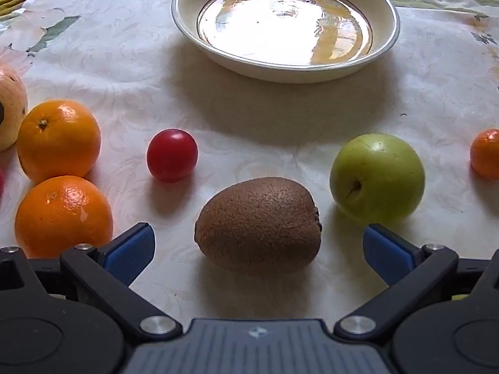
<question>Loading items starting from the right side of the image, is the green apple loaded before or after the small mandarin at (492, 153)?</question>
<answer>after</answer>
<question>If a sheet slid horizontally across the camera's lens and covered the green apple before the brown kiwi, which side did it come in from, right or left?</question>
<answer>right</answer>
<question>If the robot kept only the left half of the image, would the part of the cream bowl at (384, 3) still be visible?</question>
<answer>no</answer>
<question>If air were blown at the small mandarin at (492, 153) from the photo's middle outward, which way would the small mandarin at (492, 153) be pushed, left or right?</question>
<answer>right</answer>
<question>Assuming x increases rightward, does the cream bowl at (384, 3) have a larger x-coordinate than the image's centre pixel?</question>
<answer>yes</answer>
